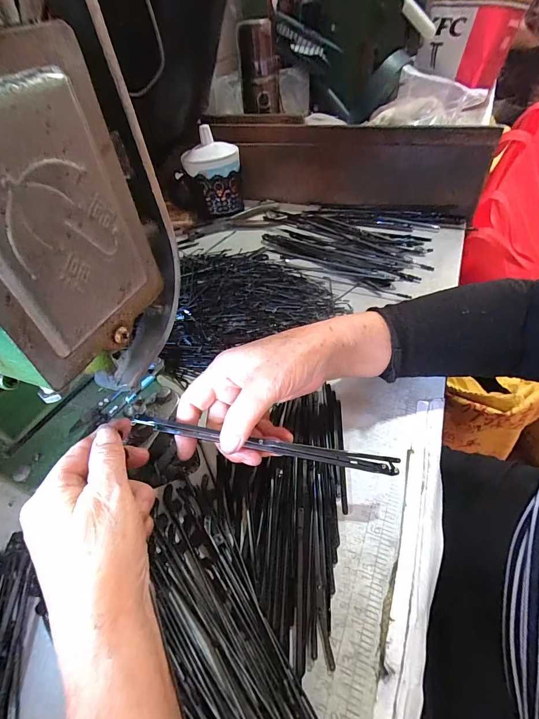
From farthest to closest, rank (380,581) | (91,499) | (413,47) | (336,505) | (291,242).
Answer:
(413,47)
(291,242)
(336,505)
(380,581)
(91,499)

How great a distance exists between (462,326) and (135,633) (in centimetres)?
29.5

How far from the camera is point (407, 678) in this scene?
0.626 feet

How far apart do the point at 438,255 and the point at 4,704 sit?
0.575 meters

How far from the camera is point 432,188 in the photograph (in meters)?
0.522

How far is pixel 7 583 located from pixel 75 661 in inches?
5.62

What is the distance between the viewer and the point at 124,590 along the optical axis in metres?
0.156

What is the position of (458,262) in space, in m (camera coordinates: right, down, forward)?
(0.244, -0.126, 0.450)

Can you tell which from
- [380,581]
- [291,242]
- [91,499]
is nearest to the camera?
[91,499]

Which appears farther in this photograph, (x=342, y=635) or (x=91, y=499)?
(x=342, y=635)

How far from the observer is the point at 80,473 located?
0.204 meters

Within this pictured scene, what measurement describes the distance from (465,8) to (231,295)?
1.000 meters

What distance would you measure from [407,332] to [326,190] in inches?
15.70

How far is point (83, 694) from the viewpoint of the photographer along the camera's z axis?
0.135 meters

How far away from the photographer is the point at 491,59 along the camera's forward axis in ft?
2.893

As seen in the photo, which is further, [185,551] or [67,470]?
[185,551]

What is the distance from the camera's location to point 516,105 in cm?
149.2

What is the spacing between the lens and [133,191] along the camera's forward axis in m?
0.214

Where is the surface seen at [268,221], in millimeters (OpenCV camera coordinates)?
(-2, -224, 558)

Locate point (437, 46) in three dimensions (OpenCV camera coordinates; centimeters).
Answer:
(43.1, -80.8, 89.3)

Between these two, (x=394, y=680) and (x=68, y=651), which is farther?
(x=394, y=680)

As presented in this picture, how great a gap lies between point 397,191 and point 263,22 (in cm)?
34.6

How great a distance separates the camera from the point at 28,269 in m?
0.131
